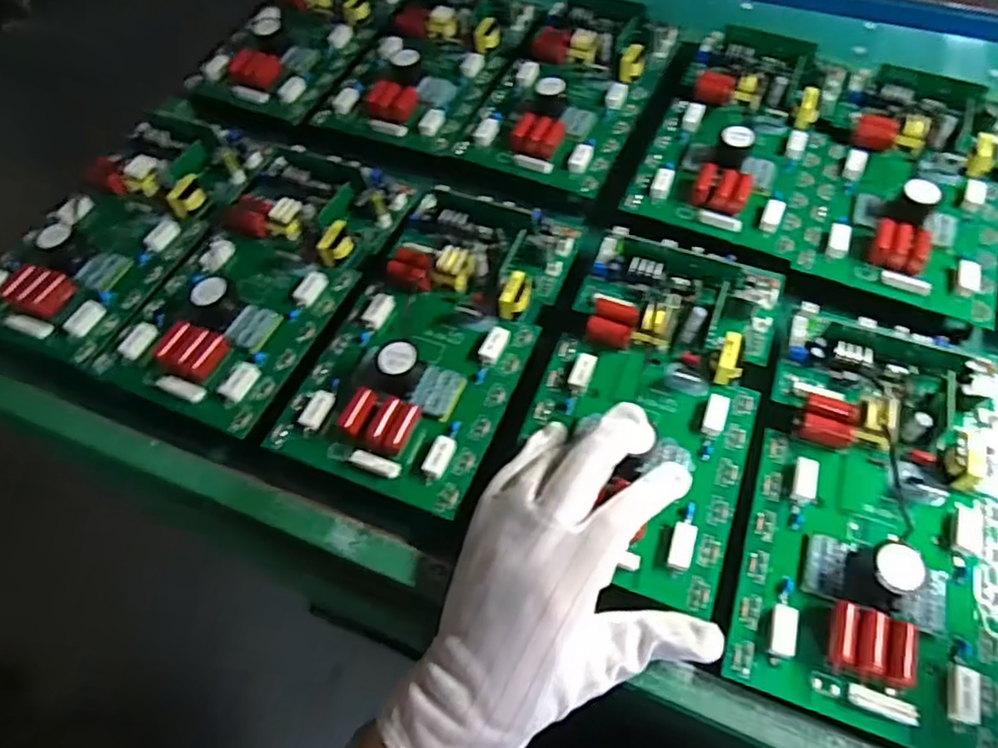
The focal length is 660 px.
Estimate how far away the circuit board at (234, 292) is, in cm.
45.9
